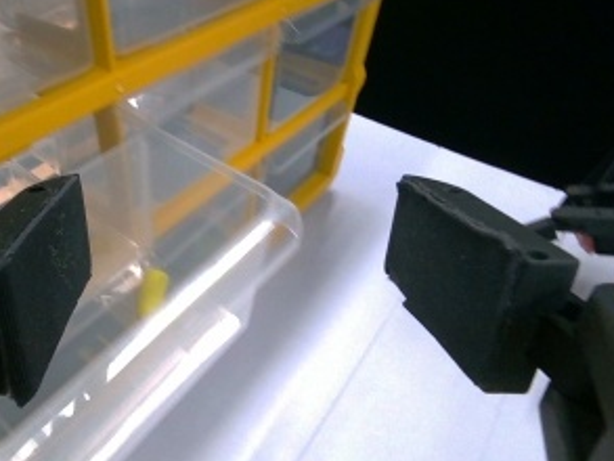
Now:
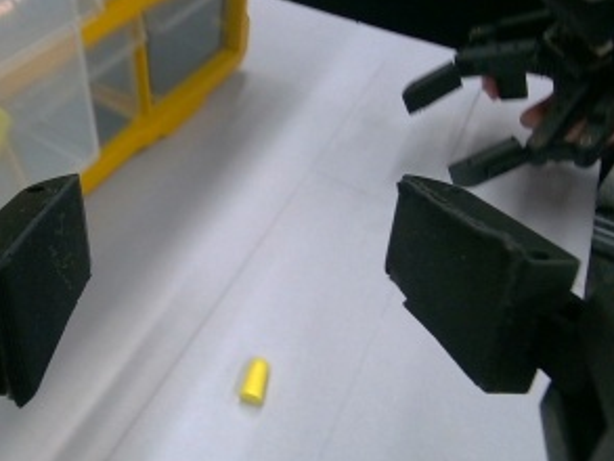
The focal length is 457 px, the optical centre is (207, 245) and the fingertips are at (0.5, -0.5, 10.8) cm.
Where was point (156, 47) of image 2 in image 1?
[271, 185]
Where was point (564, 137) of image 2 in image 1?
out of view
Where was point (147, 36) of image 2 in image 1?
[266, 178]
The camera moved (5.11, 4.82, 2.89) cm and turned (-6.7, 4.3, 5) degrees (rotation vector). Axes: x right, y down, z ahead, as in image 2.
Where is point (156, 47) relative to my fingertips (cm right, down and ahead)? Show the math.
In image 1: (271, 185)
Lens distortion: small
Without the rotation = (271, 185) rotated by (6.7, -4.3, -5) degrees = (230, 126)
Parallax in y = 126 - 47 = 79 px
Pixels from centre = 126 - 245 = -119 px
Depth = (focal length * move down - pixels from centre * move ahead) / parallax = (457 * 4.82 - (-119) * 2.89) / 79 = (2202.74 - (-343.91)) / 79 = 2546.65 / 79 = 32.2 cm
Right of the camera ~ -3.7 cm
Down from the camera ~ -14.1 cm
From the fingertips = (right, down, depth) - fingertips = (-3.7, -14.1, 32.2) - (0.5, -0.5, 10.8) = (-4.2, -13.6, 21.4) cm
Would the fingertips close on that exact spot? no
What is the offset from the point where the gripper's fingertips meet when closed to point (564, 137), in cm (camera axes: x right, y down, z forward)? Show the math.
In image 1: out of view, so can't triangulate
Depth by eye ~ 26.5 cm
Right of the camera ~ 21.0 cm
Down from the camera ~ -6.4 cm
From the fingertips = (right, down, depth) - fingertips = (21.0, -6.4, 26.5) - (0.5, -0.5, 10.8) = (20.5, -5.9, 15.7) cm
Would the fingertips close on that exact spot? no
